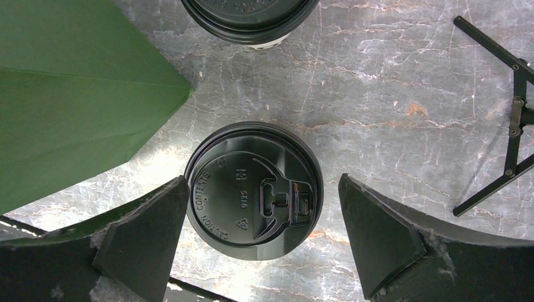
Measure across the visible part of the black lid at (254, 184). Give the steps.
Actual size ≈ 8.4 cm
Edge pixels: (254, 122), (254, 259)
Size in pixels = 259 - 122 = 137 px
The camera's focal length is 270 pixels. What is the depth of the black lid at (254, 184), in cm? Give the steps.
Depth = focal length * actual size / size in pixels = 270 * 8.4 / 137 = 16.6 cm
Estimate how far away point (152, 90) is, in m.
0.187
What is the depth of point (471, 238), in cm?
6.7
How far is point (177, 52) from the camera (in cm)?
26.4
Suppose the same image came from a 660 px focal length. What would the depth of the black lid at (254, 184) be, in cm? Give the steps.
Depth = focal length * actual size / size in pixels = 660 * 8.4 / 137 = 40.5 cm
